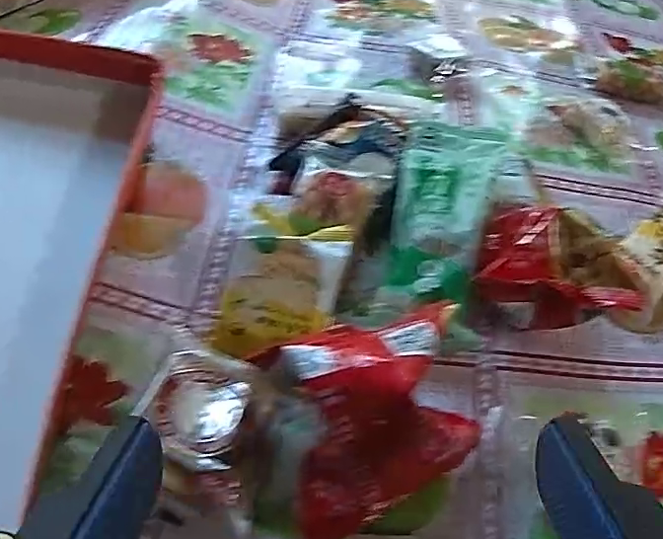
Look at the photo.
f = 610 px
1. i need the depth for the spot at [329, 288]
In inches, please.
9.4 inches
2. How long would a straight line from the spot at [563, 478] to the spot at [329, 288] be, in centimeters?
15.1 centimeters
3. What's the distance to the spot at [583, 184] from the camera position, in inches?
13.0 inches
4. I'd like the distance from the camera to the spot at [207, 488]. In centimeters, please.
18.0 centimeters
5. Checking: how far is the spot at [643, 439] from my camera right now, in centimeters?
22.7 centimeters
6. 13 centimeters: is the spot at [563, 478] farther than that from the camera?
nope
